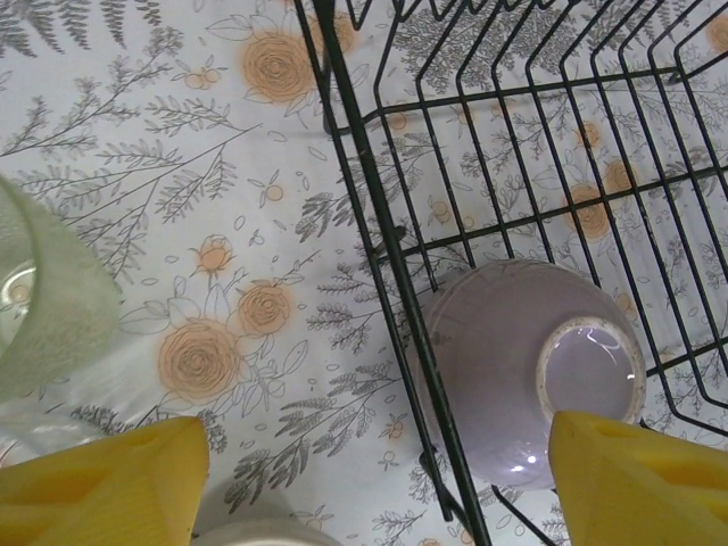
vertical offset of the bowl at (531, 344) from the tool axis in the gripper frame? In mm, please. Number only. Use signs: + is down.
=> +29
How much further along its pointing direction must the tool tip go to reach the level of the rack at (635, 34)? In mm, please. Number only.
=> 292
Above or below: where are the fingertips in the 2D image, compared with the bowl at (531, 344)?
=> below
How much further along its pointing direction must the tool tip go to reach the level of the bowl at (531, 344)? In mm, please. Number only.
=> 75
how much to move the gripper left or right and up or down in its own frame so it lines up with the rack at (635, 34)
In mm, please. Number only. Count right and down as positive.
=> [+191, -89]
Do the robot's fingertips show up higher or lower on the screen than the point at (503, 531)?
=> higher
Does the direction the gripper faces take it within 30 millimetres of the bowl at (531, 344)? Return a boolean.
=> false
